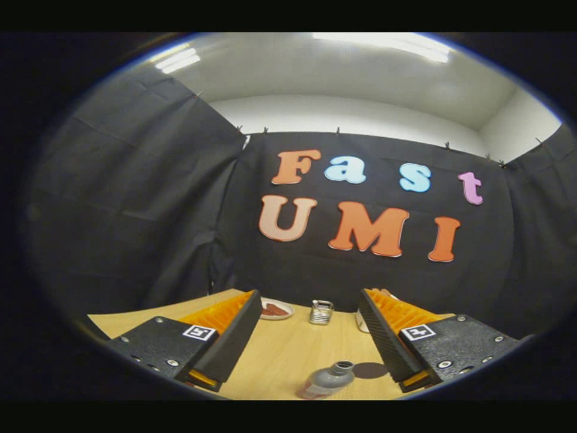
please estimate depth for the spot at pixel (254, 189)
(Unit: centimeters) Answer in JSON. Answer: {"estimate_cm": 110.5}
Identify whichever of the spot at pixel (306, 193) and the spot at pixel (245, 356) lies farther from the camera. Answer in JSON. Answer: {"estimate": "spot at pixel (306, 193)"}
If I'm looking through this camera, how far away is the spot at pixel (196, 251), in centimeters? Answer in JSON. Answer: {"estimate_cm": 96.7}
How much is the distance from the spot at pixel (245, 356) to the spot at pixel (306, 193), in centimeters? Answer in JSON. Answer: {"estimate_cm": 84.7}
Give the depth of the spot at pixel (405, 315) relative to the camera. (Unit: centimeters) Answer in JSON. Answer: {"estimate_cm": 8.1}
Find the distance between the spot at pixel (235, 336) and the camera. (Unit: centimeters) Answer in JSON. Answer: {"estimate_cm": 8.1}
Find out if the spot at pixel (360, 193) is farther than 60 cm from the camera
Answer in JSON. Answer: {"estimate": true}
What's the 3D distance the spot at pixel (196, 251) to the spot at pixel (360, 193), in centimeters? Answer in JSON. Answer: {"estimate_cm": 90.6}
